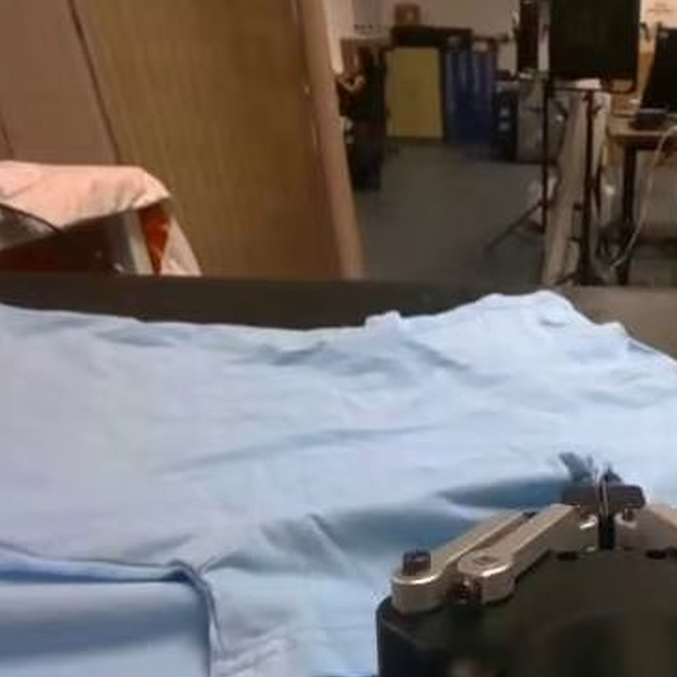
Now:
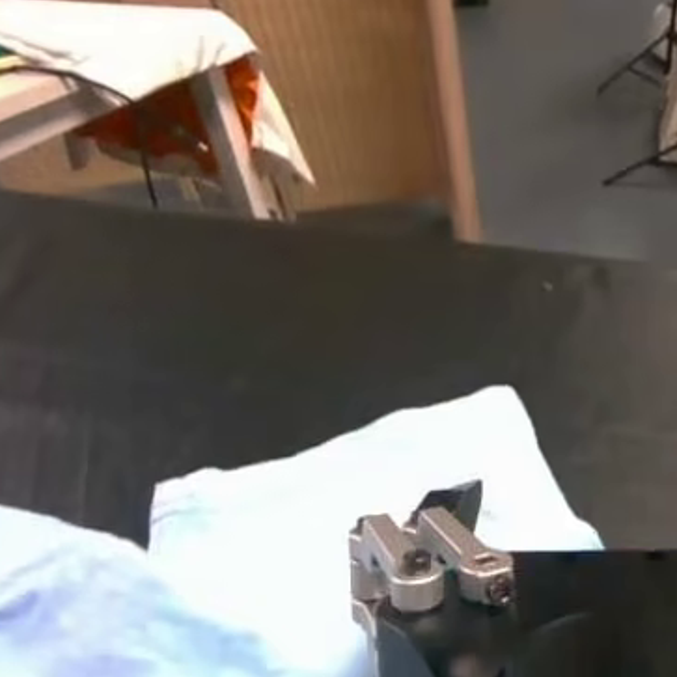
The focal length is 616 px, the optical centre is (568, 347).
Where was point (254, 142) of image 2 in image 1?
[162, 274]
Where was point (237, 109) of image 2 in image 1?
[148, 247]
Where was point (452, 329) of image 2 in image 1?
[351, 319]
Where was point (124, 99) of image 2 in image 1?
[48, 226]
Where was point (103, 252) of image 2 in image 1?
[55, 297]
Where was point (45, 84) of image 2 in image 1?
out of view
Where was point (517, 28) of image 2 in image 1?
[408, 205]
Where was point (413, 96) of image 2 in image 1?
[311, 249]
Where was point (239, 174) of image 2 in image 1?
hidden
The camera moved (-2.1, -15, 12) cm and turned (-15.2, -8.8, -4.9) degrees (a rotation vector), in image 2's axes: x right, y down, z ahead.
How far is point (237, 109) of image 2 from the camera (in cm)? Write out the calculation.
In image 1: (148, 247)
Lens distortion: small
Without the rotation = (148, 247) rotated by (15.2, 8.8, 4.9) degrees = (262, 52)
Shift in y = 52 - 109 = -57 px
Pixels from centre = 52 - 347 = -295 px
Depth = (focal length * move down - pixels from centre * move ahead) / shift = (616 * (-15) - (-295) * 12) / (-57) = (-9240 - (-3540)) / (-57) = -5700 / (-57) = 100.0 cm
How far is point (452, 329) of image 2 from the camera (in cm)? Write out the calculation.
In image 1: (351, 319)
Lens distortion: small
Without the rotation = (351, 319) rotated by (15.2, 8.8, 4.9) degrees = (455, 139)
Shift in y = 139 - 329 = -190 px
Pixels from centre = 139 - 347 = -208 px
Depth = (focal length * move down - pixels from centre * move ahead) / shift = (616 * (-15) - (-208) * 12) / (-190) = (-9240 - (-2496)) / (-190) = -6744 / (-190) = 35.5 cm
